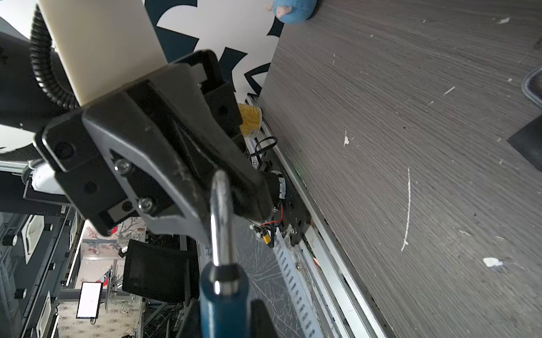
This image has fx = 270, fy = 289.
[request] I'd like the distance from the camera to the surface at 190,86.
[a] 4 cm [b] 11 cm [c] 6 cm
[reply] b
[request] How far does the camera sit from the surface at 152,210?
[a] 26 cm [b] 12 cm
[reply] b
[request] For this image, is the camera closer to the surface at 474,117 or not, when compared with the surface at 535,105?
[a] Yes [b] No
[reply] b
[request] Are the camera and the surface at 501,108 more than 60 cm apart?
[a] No [b] Yes
[reply] a
